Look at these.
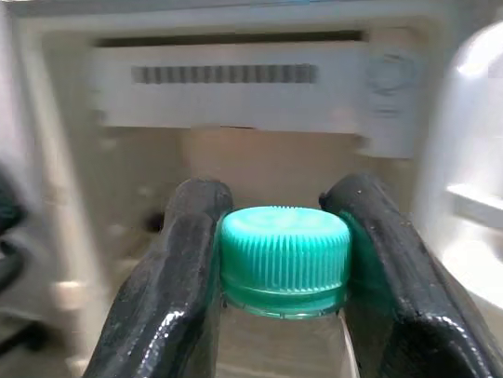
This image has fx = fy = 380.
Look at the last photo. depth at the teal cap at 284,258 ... 0.071 metres.
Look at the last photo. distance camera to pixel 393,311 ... 0.060 metres.
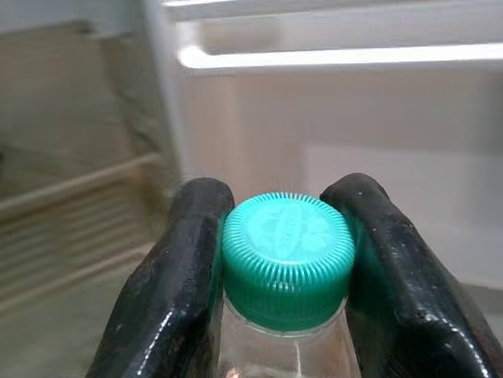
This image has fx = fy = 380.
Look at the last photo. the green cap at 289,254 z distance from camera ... 0.074 metres.
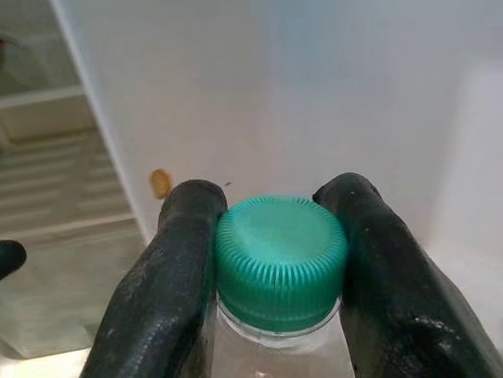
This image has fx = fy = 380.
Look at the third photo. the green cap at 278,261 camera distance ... 0.071 metres.
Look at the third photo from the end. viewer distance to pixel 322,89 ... 0.392 metres.
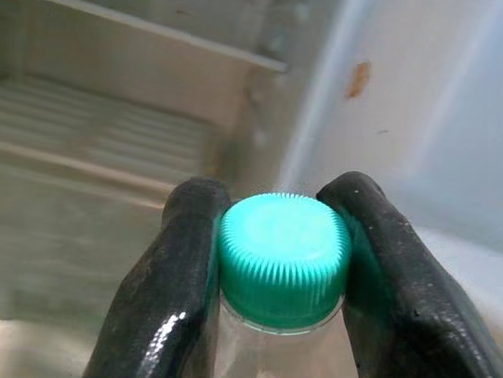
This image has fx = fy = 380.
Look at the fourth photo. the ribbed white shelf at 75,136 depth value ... 0.399 metres.
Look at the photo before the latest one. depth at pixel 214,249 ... 0.075 metres.
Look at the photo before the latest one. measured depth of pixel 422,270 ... 0.063 metres.
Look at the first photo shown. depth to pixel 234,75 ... 0.417 metres.
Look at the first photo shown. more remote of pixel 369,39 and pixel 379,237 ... Pixel 369,39.
